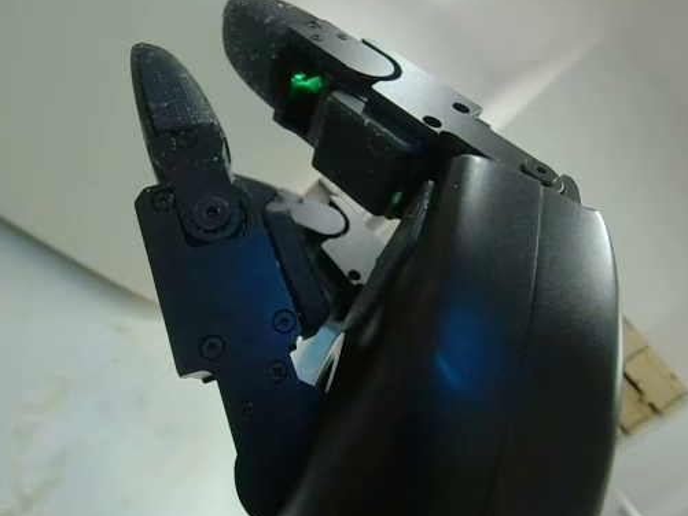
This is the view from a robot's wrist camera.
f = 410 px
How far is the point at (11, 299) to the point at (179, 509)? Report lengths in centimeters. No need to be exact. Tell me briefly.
The distance of the point at (11, 299) from the point at (179, 509) is about 12 centimeters.
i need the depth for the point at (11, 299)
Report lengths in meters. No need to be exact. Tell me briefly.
The camera is separated from the point at (11, 299) by 0.18 meters.
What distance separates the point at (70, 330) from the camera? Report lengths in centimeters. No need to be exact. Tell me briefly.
Along the camera's viewing axis, the point at (70, 330) is 20 centimeters out.
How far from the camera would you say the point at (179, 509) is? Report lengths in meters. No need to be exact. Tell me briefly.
Seen from the camera, the point at (179, 509) lies at a depth of 0.18 meters.
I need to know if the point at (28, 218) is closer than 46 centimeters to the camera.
yes
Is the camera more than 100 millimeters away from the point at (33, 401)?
yes
